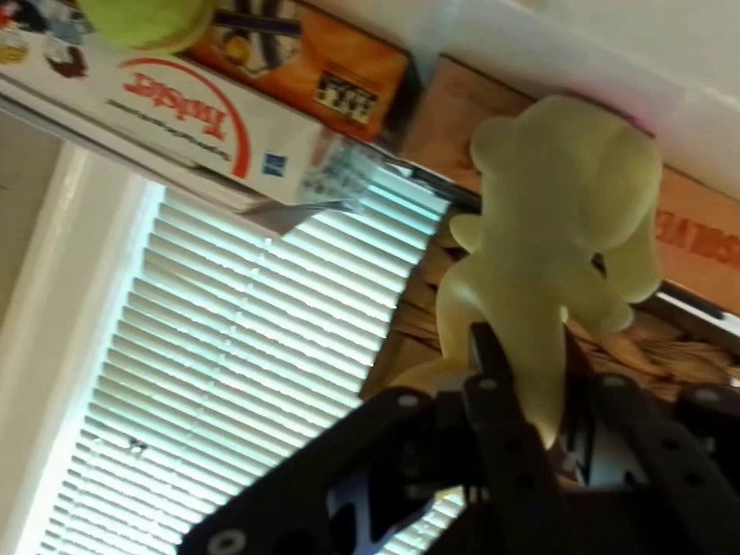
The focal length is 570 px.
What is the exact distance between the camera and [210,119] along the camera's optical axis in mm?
315

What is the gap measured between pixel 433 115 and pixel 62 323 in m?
0.604

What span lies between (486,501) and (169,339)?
0.679m

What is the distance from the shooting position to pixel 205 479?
0.751m

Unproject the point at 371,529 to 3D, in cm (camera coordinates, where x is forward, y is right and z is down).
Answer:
(10.7, 0.1, 4.8)

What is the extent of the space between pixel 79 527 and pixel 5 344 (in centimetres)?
26.7

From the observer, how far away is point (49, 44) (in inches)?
12.42

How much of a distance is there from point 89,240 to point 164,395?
0.208m

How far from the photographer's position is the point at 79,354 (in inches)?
28.58

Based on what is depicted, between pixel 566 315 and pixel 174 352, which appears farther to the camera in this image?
pixel 174 352

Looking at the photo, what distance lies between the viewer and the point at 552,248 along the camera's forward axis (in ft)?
0.437

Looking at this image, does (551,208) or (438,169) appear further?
(438,169)

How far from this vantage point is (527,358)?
0.135 metres

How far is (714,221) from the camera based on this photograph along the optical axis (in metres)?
0.266

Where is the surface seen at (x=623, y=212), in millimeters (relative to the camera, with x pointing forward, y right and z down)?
(126, 59, -15)

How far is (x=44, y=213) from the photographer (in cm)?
68.6

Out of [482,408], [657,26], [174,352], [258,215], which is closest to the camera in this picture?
[482,408]

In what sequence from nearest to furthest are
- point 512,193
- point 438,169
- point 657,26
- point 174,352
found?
1. point 512,193
2. point 657,26
3. point 438,169
4. point 174,352

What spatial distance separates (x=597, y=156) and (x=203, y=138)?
243mm

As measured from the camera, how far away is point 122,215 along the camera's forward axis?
67.9 cm

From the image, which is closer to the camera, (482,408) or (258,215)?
(482,408)

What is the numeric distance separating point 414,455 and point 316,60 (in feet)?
0.824

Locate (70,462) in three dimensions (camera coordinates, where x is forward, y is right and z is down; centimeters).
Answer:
(77.3, -38.6, 24.0)
